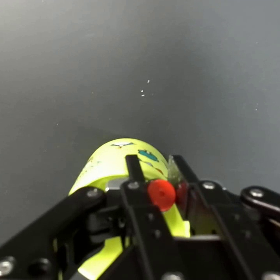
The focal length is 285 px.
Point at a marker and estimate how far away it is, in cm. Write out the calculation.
Location: (161, 194)
Edges: (156, 179), (168, 209)
Apparent size = √((168 - 156)² + (209 - 179)²) = 32 px
Actual size ≈ 1.7 cm
Distance = focal length · actual size / apparent size = 285 · 1.7 / 32 = 15.1 cm
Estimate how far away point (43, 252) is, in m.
0.09
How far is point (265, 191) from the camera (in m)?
0.12
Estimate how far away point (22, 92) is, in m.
0.27
